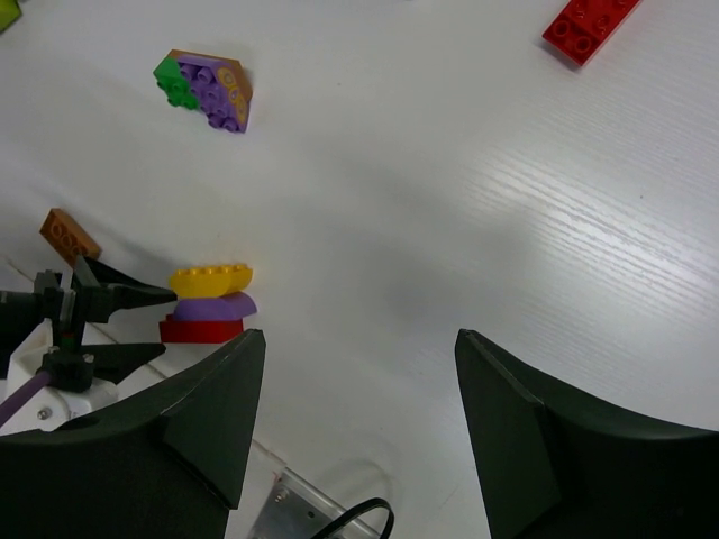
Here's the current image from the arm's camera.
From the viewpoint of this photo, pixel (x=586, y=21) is 26.1 cm away.
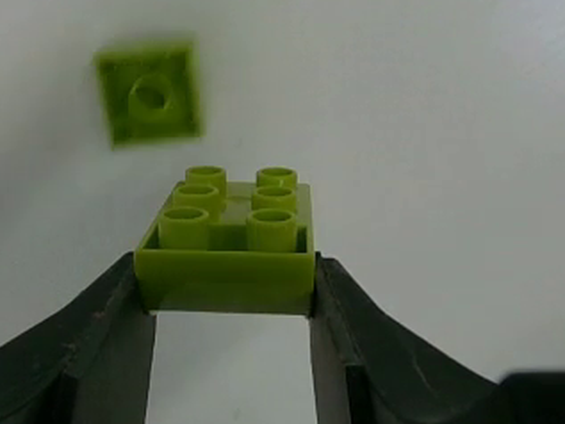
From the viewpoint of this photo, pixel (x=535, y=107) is 24.9 cm away.
